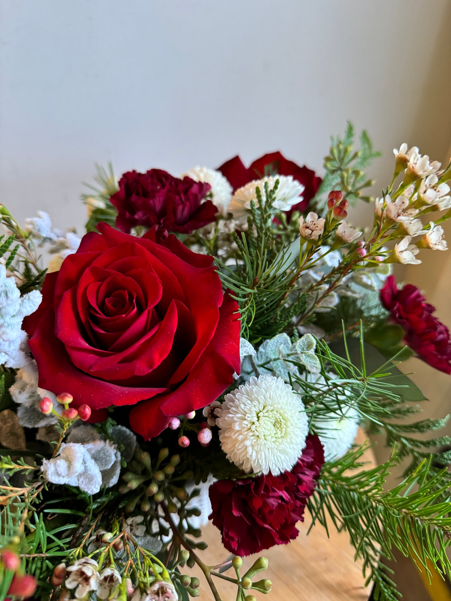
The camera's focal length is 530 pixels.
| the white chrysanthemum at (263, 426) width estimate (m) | 0.045 |
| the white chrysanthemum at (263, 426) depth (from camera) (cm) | 24.1 |
